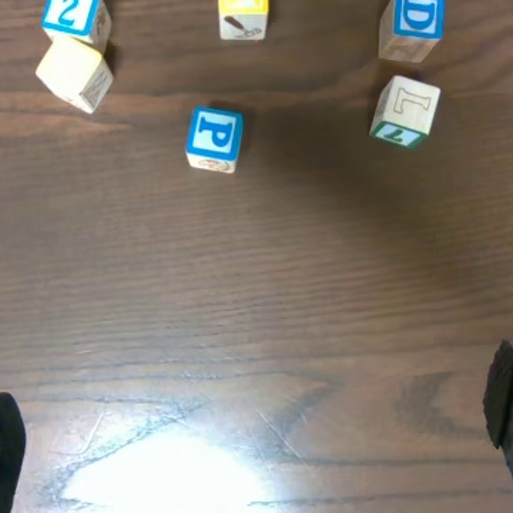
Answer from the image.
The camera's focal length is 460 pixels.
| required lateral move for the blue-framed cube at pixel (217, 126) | left |
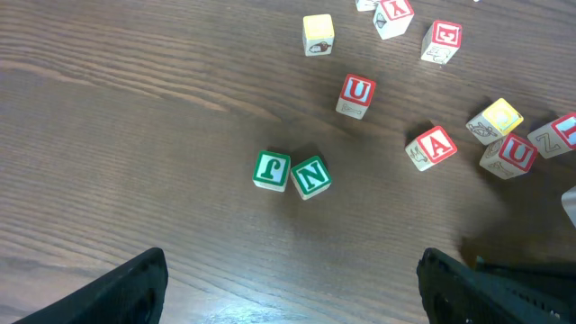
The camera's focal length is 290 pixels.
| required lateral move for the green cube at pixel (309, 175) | right |
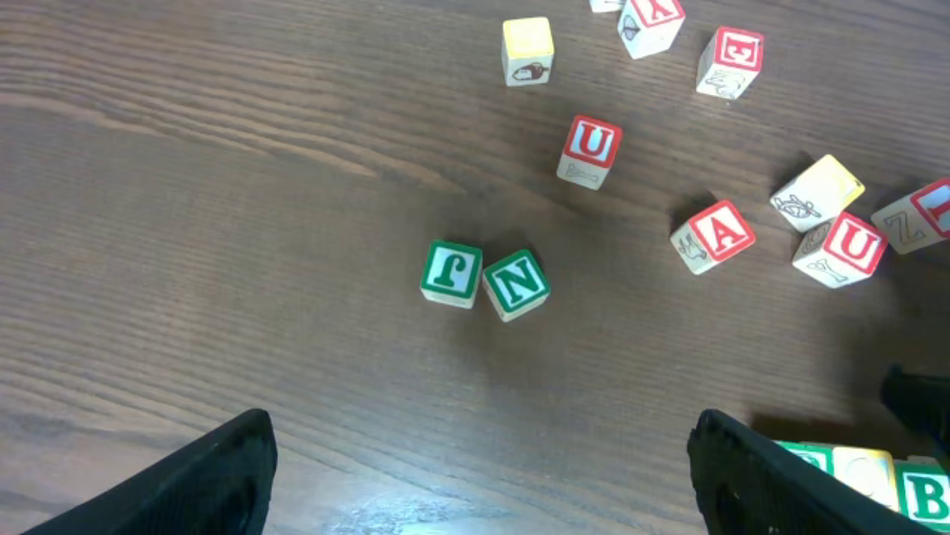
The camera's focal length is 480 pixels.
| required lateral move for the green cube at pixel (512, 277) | right |
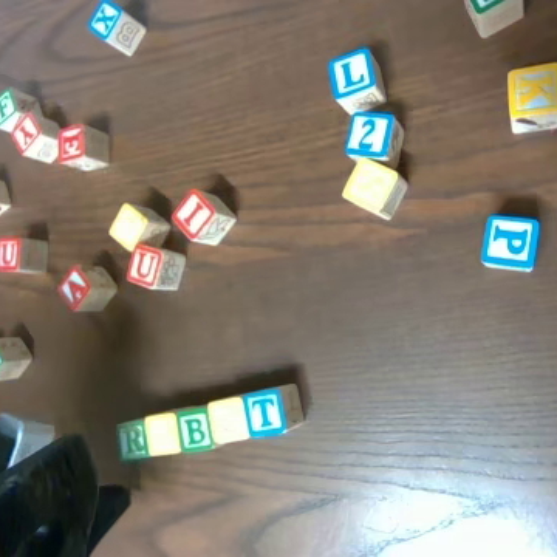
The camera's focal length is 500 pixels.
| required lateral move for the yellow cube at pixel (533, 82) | right |
